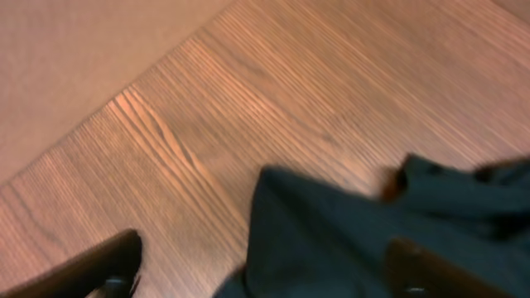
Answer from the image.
remaining fingertip advance to the black fabric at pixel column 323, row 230? -> It's 123 mm.
How far to the side of the end effector does the black fabric lie? -> About 54 mm right.
